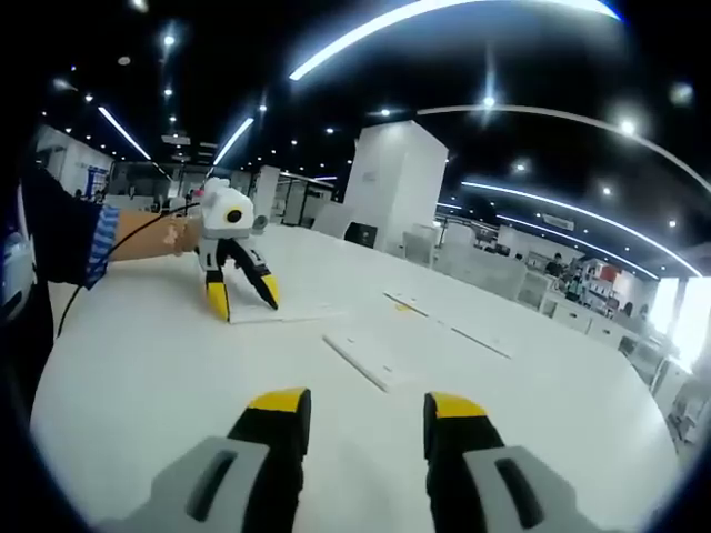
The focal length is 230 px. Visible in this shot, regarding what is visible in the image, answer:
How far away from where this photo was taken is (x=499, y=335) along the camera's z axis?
0.367 meters

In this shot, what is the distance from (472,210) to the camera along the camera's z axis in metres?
4.647

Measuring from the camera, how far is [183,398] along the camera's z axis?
0.386ft

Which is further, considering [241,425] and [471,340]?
[471,340]

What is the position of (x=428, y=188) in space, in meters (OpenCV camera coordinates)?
(0.899, -1.254, 2.946)

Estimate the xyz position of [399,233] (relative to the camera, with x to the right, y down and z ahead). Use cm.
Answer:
(45.7, -57.2, 284.3)

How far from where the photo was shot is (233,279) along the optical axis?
1.195ft

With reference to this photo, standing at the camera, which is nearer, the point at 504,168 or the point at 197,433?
the point at 197,433

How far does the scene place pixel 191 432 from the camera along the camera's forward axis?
3.74 inches

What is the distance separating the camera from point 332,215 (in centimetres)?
179.1

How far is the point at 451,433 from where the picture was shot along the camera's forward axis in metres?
0.068

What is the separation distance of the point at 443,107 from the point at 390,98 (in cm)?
70.7

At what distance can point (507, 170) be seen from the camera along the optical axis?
10.543 feet

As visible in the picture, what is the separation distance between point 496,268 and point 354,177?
2.557m

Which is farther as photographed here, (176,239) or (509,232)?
(509,232)

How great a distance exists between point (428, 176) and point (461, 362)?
10.232 ft

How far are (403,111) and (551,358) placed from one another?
3.408 meters

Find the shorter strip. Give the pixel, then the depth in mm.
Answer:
(372, 361), 232 mm
